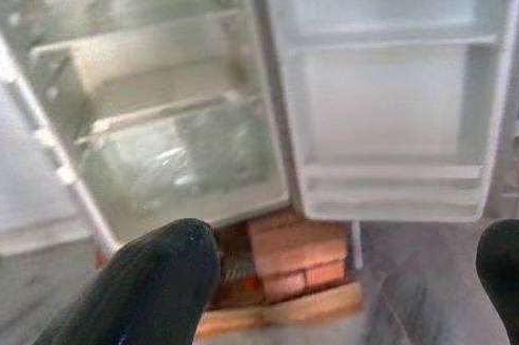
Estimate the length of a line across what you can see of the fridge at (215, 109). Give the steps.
Real span ≈ 82.2 cm
Edge pixels: (19, 109), (518, 109)
Span in the image = 518 − 19 = 499 px
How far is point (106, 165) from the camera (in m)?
0.906
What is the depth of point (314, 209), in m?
0.865
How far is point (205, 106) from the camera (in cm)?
88.9
